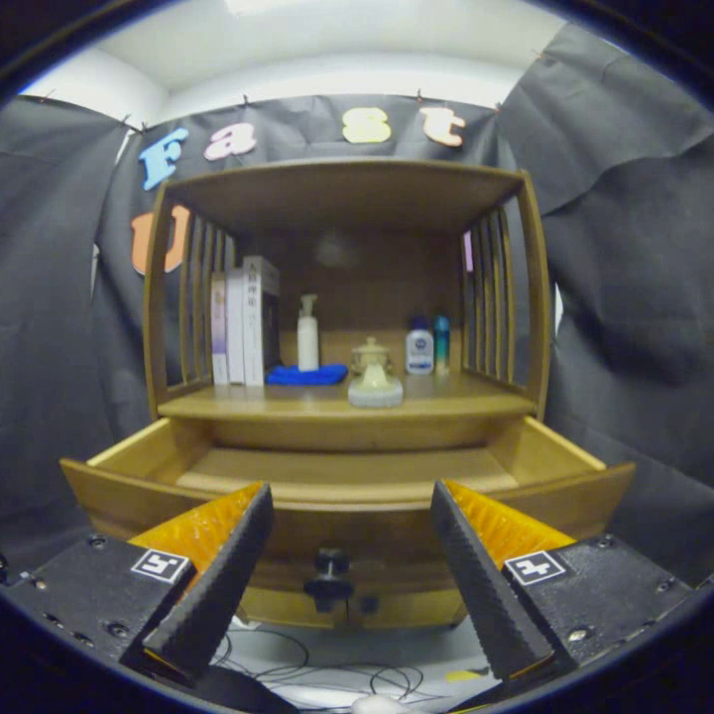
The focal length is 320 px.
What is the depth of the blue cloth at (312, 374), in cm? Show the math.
Physical size ≈ 14.9 cm
Edge pixels: (268, 374), (346, 374)
Size in pixels = 346 − 268 = 78 px
Depth = focal length × physical size ÷ size in pixels = 320 × 14.9 ÷ 78 = 61.1 cm
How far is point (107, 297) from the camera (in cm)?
94.9
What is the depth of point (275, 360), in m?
0.67
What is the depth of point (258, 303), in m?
0.56
